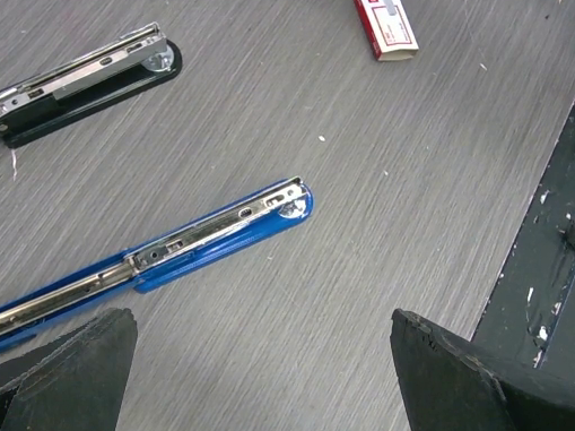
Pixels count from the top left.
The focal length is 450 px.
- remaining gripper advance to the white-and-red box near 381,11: 34.8 centimeters
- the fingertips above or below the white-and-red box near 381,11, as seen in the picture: Below
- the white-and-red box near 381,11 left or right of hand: Right
